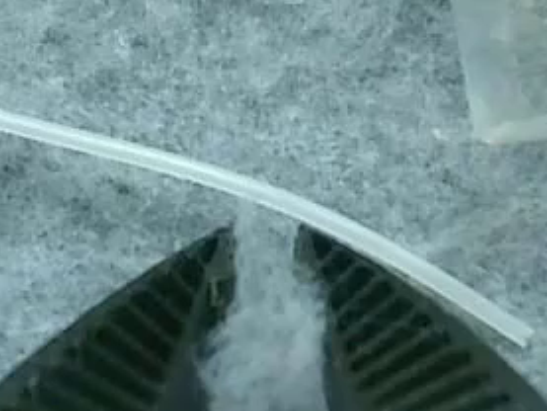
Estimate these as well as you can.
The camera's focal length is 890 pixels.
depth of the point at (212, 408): 13.6 cm
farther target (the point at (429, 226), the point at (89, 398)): the point at (429, 226)
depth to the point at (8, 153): 13.8 cm
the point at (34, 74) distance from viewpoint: 13.7 cm
